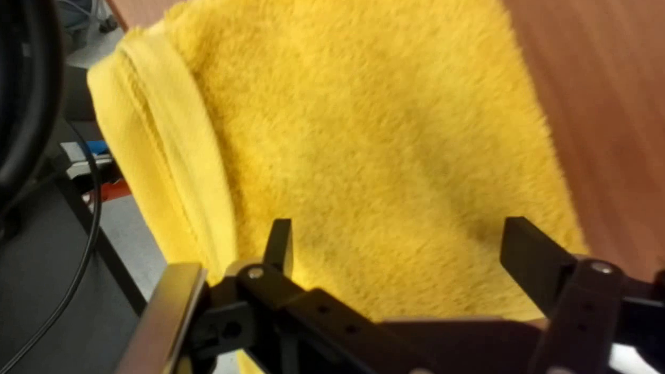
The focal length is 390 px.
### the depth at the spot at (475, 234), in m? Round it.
0.18 metres or so.

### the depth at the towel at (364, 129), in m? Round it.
0.18 metres or so.

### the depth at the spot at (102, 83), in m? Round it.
0.16 metres or so.

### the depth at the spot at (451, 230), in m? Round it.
0.18 metres or so.

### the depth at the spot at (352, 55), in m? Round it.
0.17 metres or so.

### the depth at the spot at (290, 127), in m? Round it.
0.18 metres or so.

